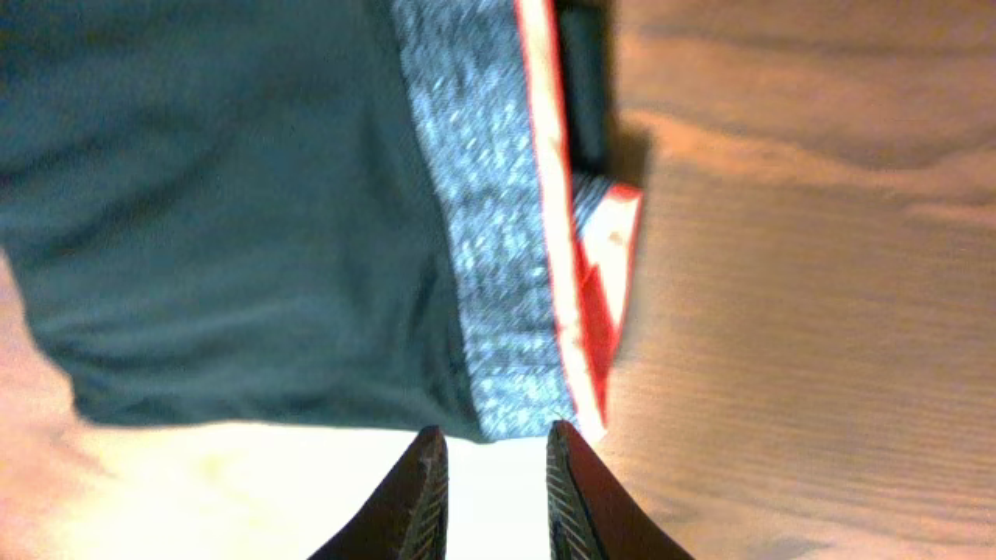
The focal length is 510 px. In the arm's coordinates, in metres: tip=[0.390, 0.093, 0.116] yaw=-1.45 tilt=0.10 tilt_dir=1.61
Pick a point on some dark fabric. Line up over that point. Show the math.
Dark fabric: at (223, 234)
Going straight down, the gripper lands at: (523, 249)
Error right in the image ≈ -0.137 m
Error up in the image ≈ -0.006 m (measured parallel to the ground, though from here the point appears above the landing spot)
Image right, in the arm's axes = (cos(yaw), sin(yaw)) = (cos(-1.45), sin(-1.45)) = (0.121, -0.993)
Image up, in the arm's axes = (-sin(yaw), cos(yaw)) = (0.993, 0.121)
Move = error right × image right + error up × image up = -0.137 × (0.121, -0.993) + (-0.006) × (0.993, 0.121) = (-0.023, 0.135) m
Goal = tip + move = (0.390, 0.093) + (-0.023, 0.135) = (0.367, 0.228) m
Distance to move = √((-0.023)² + 0.135²) = 0.137 m
Lined up to begin with (within 0.02 m)? 0.137 ≥ 0.02, so no
